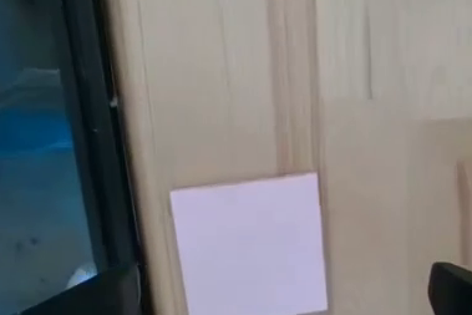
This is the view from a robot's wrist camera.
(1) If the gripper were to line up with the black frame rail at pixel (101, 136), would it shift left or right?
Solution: Left.
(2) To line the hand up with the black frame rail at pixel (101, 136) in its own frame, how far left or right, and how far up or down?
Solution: Shift 3.3 inches left and 0.9 inches up.
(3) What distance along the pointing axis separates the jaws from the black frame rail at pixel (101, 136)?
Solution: About 3.8 inches along the axis.
